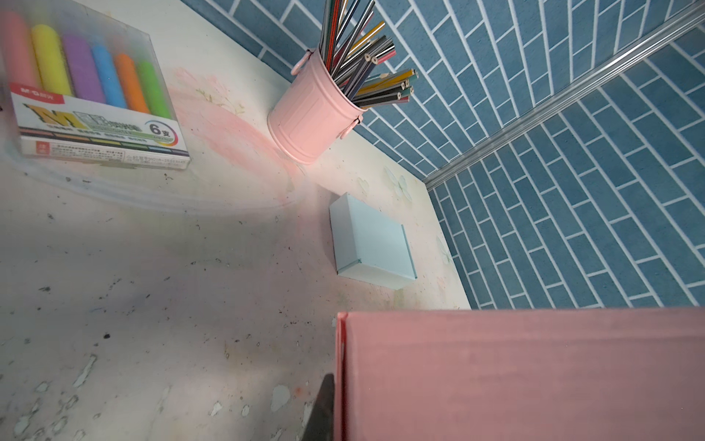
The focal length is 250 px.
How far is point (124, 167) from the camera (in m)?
0.20
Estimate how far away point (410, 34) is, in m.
0.46
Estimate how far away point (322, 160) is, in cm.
42.8
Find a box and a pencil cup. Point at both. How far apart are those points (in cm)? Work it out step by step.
Box: pixel (370, 245), depth ~ 35.5 cm
Pencil cup: pixel (314, 115), depth ~ 32.2 cm
Offset in the image plane ~ 17.7 cm
Depth offset = 35.5 - 32.2 = 3.3 cm
Total distance = sqrt(offset in the image plane**2 + depth offset**2) = sqrt(17.7**2 + 3.3**2) = 18.0 cm
